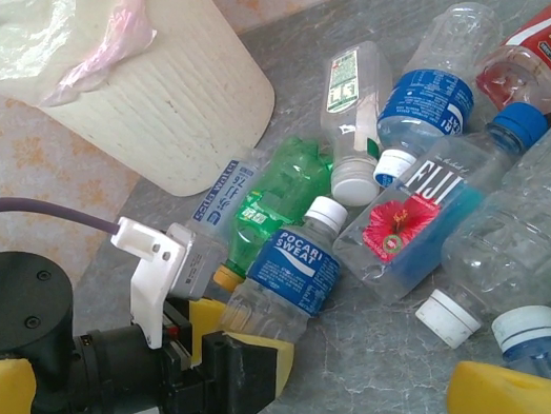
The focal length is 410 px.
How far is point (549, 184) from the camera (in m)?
0.220
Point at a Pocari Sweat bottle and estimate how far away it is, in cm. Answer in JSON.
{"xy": [294, 273], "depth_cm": 31.0}
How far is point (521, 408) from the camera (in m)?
0.070
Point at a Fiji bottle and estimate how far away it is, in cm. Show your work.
Location: (415, 214)
Endpoints: (359, 279), (531, 107)
Size in pixels = √((531 - 359)² + (279 - 107)²) = 243 px
Physical size ≈ 16.1 cm
Depth = focal length · physical size / size in pixels = 410 · 16.1 / 243 = 27.2 cm
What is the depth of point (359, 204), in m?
0.355
